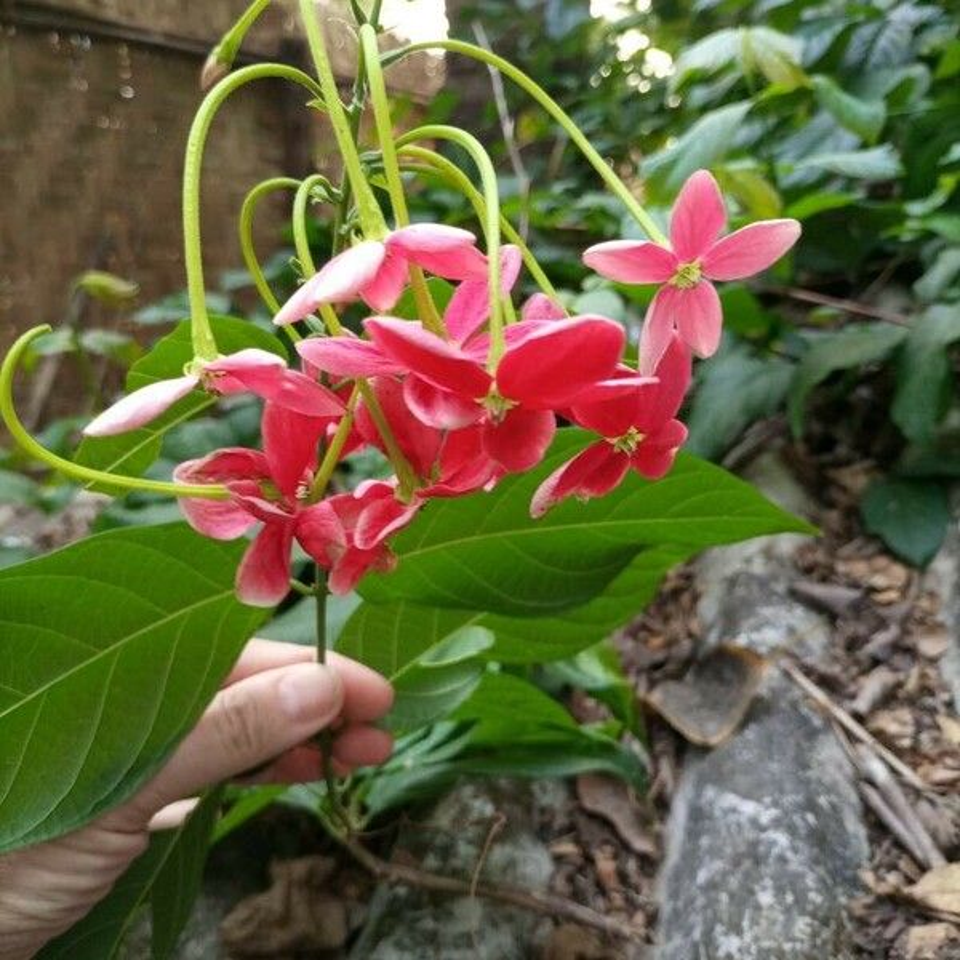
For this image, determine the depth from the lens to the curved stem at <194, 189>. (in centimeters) 32.1 cm.
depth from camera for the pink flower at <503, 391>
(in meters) 0.288 m.
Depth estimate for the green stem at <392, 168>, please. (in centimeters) 30.6 cm.
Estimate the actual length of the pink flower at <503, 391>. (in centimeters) 4.1 cm.
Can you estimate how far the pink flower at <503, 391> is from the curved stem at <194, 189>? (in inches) 3.4 in.
